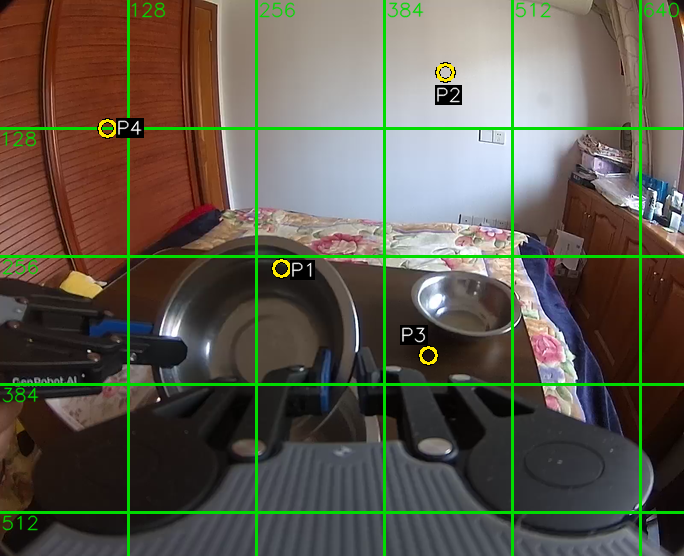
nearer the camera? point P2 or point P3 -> point P3
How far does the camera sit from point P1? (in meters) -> 0.177
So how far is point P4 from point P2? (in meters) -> 1.795
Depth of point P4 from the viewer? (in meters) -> 0.755
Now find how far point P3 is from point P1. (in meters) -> 0.202
